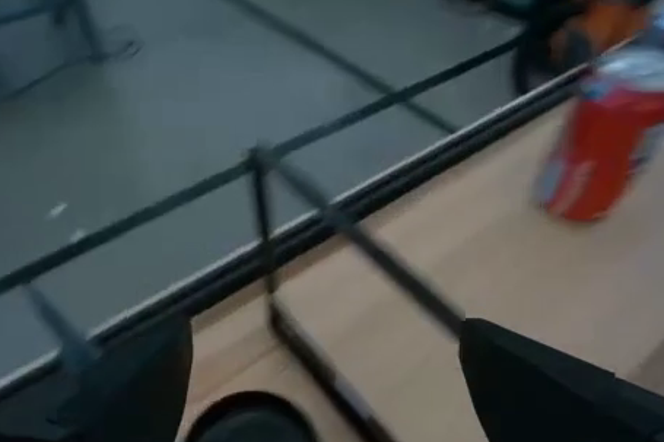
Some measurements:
Is the gripper pointing at the end rods at (260, 213) tightly enough, meaning within 0.019 m? -> no
How far forward along the gripper's pointing direction does the end rods at (260, 213) sit relative to the gripper's fingertips (m)? -> 0.181 m
